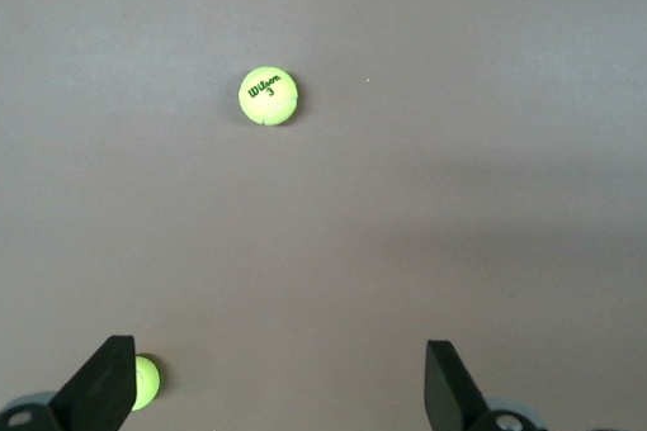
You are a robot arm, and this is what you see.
The horizontal offset in the image from the tool tip to the tennis ball at (267, 96) is 42 millimetres to the left.
To face the tennis ball at (267, 96) head-on, the arm should shift in its camera frame up.
Measured along the approach axis, the fingertips are short of the tennis ball at (267, 96) by 407 millimetres.
